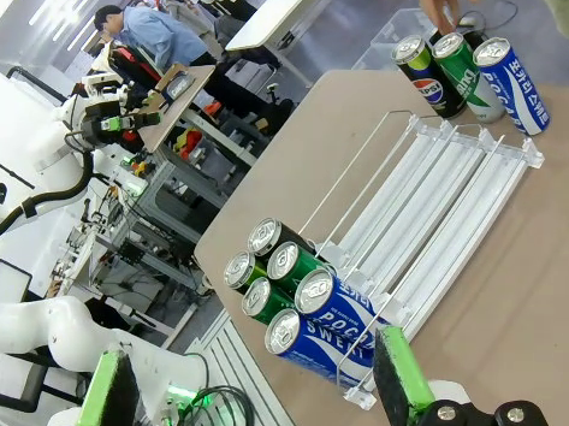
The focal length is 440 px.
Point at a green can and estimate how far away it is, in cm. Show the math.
Position in the image: (264, 301)
Edges: (254, 318), (277, 289)
Size in pixels = √((277 − 254)² + (318 − 289)²) = 37 px
Physical size ≈ 4.4 cm
Depth = focal length × physical size ÷ size in pixels = 440 × 4.4 ÷ 37 = 52.3 cm
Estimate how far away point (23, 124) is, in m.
3.58
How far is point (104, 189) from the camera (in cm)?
323.2
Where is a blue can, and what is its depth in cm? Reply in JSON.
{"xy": [296, 338], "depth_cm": 43.6}
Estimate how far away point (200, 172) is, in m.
2.81
